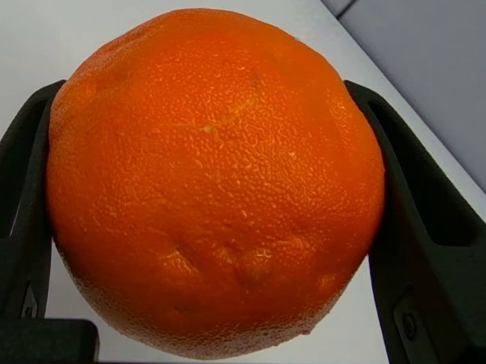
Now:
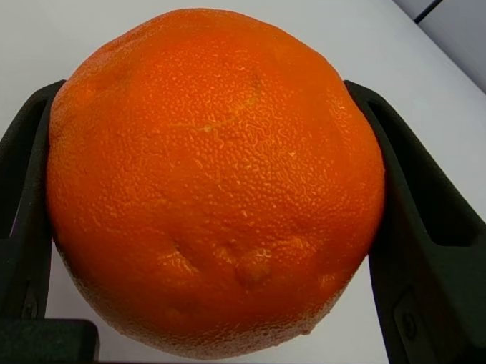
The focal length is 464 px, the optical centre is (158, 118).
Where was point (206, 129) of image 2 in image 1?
moved
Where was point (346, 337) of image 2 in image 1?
hidden
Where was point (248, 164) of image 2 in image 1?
moved
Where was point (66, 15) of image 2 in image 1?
[23, 17]
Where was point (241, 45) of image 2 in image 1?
on the gripper
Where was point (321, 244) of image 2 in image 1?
on the gripper
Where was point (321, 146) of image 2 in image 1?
on the gripper
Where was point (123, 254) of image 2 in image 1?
on the gripper
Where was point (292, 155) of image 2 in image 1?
on the gripper
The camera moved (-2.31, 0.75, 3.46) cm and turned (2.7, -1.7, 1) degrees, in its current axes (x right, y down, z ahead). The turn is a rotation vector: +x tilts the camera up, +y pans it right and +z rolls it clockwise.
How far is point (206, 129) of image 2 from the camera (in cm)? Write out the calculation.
Match in image 1: it moved, so can't triangulate
Depth ≈ 7.6 cm
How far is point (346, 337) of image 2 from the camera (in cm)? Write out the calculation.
Match in image 1: hidden, so can't triangulate
Depth ≈ 16.7 cm
